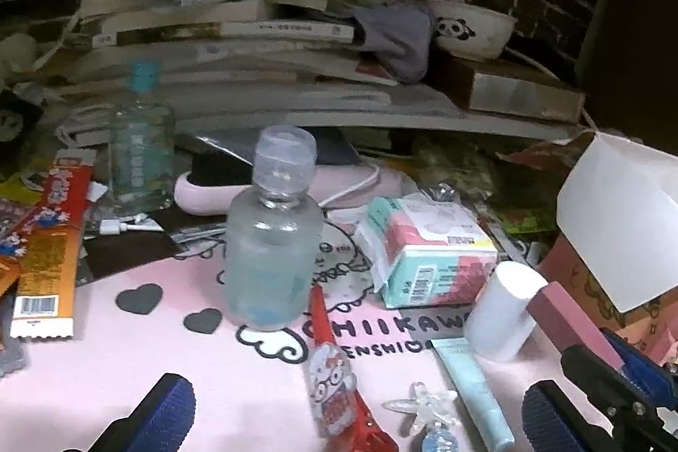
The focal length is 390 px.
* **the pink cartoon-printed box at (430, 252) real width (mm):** 84
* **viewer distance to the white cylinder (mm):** 219
